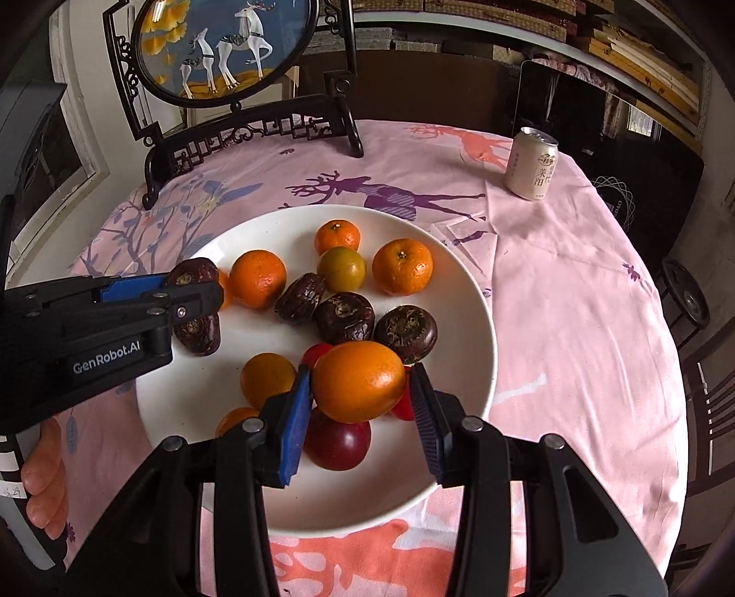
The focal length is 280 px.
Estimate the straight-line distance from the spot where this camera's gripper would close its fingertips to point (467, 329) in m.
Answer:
0.085

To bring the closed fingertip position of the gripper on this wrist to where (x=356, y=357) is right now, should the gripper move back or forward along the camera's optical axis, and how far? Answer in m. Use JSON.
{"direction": "back", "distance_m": 0.020}

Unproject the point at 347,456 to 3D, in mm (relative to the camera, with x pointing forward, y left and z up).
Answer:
(124, 8, -77)

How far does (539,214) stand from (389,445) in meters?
0.308

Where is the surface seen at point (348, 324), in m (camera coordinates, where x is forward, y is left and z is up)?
(0.180, 0.009, -0.016)

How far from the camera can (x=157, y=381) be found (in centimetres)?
15.9

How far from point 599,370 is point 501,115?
0.981 metres

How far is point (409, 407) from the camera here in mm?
147

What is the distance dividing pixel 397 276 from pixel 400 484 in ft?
0.438

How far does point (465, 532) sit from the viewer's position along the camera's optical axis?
4.1cm

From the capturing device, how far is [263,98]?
2.986 ft

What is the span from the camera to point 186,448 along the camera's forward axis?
6.3cm

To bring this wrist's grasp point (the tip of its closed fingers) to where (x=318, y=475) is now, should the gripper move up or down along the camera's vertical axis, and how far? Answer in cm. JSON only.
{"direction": "down", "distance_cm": 6.6}

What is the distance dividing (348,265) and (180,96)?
0.424 meters

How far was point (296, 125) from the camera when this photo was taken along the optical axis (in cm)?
40.2

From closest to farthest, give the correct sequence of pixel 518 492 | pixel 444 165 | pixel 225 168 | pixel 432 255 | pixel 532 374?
1. pixel 518 492
2. pixel 532 374
3. pixel 432 255
4. pixel 444 165
5. pixel 225 168

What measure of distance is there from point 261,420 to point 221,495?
0.104 ft

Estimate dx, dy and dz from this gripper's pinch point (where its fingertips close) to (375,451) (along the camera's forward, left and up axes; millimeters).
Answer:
(21, -6, -53)

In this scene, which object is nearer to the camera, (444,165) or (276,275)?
(276,275)

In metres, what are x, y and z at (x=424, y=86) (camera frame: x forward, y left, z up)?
(0.784, -0.217, 0.768)

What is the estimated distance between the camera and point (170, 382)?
16.7 cm

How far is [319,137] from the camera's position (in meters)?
0.424

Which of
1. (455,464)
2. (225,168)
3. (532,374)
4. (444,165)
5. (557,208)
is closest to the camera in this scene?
(455,464)

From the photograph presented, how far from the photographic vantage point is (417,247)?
200mm

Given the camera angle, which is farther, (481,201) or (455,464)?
(481,201)

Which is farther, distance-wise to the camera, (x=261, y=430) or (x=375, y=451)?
(x=375, y=451)
